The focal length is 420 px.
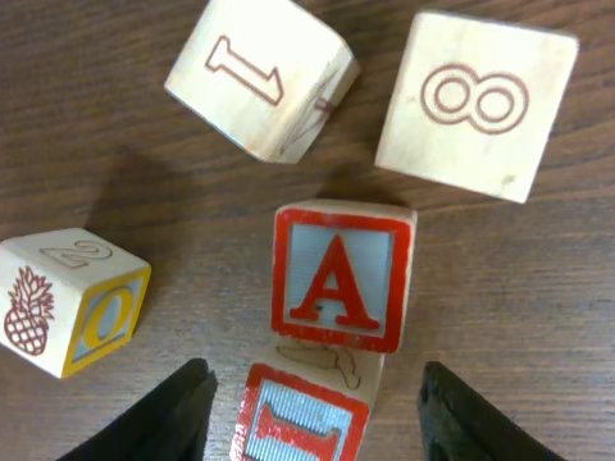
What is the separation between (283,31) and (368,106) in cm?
3.6

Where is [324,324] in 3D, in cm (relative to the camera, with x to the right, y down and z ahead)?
(0.4, 2.1, 9.1)

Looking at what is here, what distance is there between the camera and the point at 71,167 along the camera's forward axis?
0.14 m

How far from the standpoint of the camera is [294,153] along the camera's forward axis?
4.27 inches

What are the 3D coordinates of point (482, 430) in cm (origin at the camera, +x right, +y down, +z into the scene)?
(2.7, 3.1, 6.3)

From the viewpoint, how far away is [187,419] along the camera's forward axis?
0.08m

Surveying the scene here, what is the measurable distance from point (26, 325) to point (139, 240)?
4.0 cm

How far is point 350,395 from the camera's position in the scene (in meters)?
0.09

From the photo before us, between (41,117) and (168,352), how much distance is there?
9.3 cm

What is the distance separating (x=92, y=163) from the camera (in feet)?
0.46

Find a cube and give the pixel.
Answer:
(340, 277)

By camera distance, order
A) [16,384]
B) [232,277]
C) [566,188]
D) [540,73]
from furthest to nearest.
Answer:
[16,384] → [232,277] → [566,188] → [540,73]

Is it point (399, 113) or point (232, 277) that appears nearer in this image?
point (399, 113)

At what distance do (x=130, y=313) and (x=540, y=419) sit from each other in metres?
0.13

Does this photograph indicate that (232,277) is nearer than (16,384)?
Yes

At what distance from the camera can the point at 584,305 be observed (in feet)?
0.35

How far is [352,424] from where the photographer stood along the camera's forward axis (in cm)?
9.3

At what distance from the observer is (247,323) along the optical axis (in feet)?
0.44
